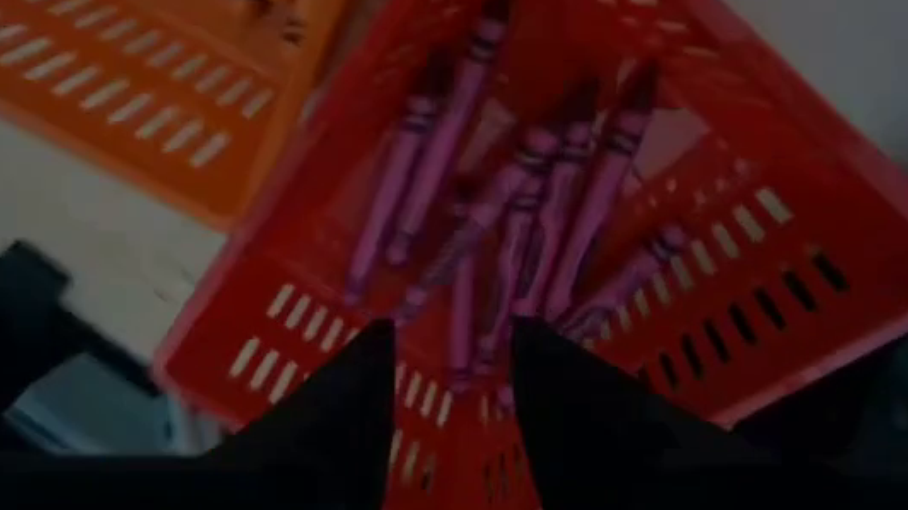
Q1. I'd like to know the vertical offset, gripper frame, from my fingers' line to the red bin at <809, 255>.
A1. up by 0.7 centimeters

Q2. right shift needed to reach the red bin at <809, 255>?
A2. yes

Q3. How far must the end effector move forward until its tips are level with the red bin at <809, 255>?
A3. about 2.4 centimeters

